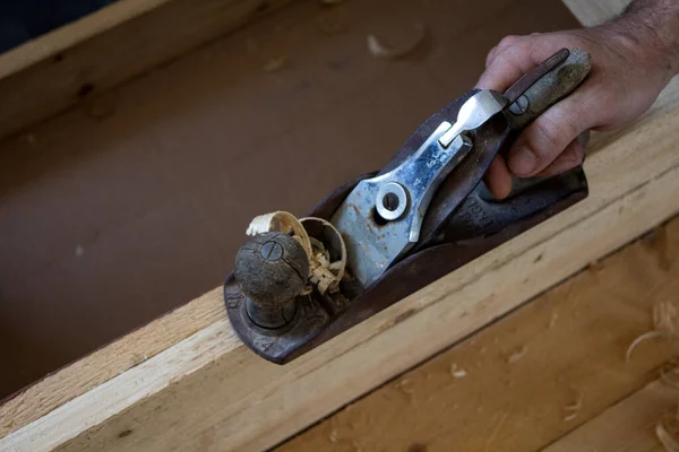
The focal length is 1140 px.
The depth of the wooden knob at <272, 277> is 584mm.
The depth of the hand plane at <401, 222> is 649mm.
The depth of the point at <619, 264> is 821mm.
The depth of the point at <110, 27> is 871mm.
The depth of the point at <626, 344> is 796mm.
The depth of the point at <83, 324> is 871mm.
